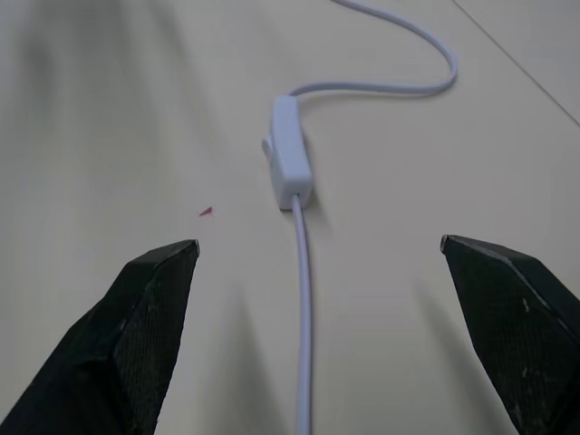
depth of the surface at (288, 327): 5.6 inches
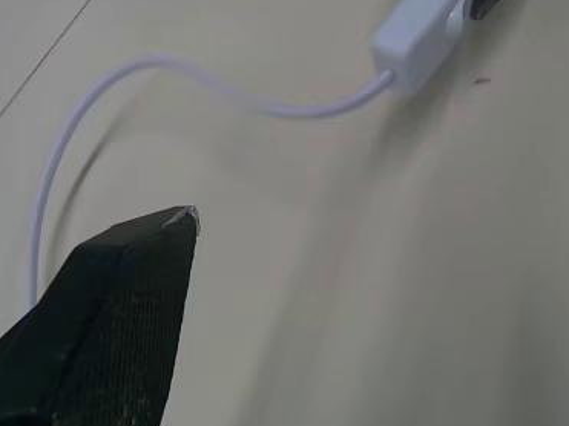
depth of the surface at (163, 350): 3.5 inches
